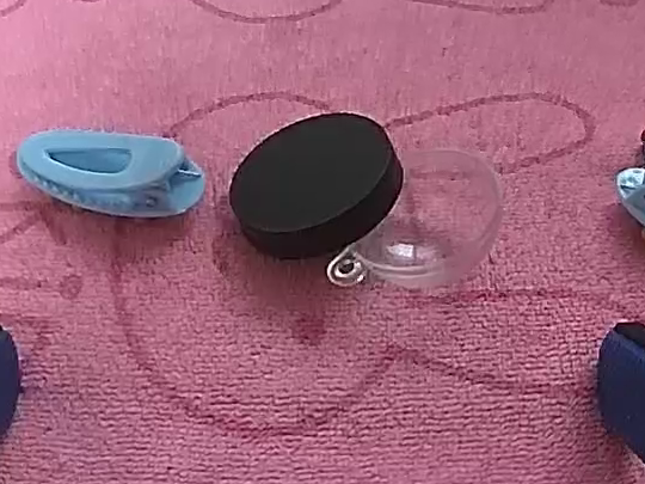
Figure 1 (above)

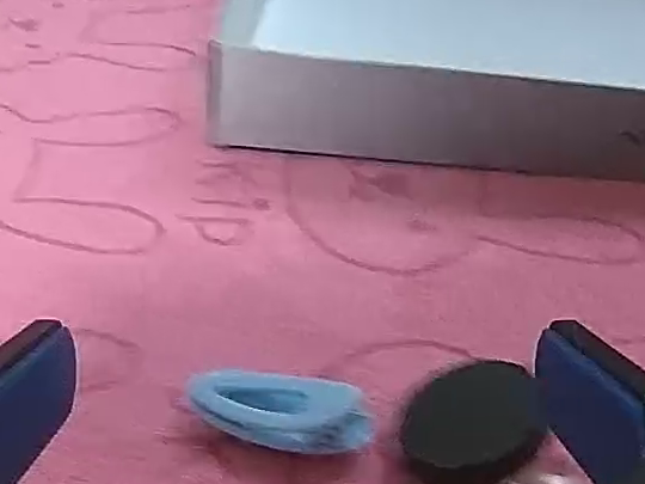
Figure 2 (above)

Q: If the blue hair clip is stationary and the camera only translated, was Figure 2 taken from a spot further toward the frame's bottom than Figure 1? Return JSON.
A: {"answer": "no"}
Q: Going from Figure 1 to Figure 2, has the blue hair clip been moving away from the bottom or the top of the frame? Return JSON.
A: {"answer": "the top"}
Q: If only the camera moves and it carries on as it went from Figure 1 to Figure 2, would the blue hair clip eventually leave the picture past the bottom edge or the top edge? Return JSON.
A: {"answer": "the bottom edge"}
